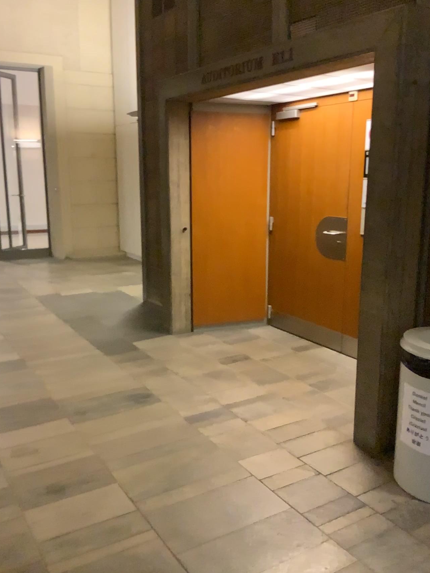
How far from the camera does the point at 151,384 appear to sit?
12.6 ft

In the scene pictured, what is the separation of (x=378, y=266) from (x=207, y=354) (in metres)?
2.02

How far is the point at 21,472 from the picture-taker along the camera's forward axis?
106 inches

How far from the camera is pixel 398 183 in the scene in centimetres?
271

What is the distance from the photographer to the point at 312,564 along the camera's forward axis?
2.12m

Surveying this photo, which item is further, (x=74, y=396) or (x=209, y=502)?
(x=74, y=396)

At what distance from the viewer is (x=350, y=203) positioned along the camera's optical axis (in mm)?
4265

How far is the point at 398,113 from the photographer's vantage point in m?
2.63

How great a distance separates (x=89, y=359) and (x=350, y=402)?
204cm

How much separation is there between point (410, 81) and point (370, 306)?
1148 millimetres

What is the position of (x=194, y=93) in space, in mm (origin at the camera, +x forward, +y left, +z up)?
(4230, 161, 1542)

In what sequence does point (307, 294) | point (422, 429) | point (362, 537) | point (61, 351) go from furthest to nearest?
1. point (307, 294)
2. point (61, 351)
3. point (422, 429)
4. point (362, 537)

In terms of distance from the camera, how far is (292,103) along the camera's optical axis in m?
4.57

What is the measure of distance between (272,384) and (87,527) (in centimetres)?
186

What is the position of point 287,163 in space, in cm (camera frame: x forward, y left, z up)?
(489, -67, 113)

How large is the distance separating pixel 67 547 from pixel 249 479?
91cm

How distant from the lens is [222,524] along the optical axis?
91.6 inches

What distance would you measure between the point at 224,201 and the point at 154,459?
275 centimetres

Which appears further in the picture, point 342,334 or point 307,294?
point 307,294

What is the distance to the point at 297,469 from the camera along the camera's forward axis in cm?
276

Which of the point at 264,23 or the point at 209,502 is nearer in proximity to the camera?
the point at 209,502

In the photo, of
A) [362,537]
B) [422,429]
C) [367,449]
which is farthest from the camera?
[367,449]

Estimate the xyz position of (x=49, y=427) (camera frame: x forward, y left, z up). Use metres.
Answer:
(3.18, 0.97, -0.83)
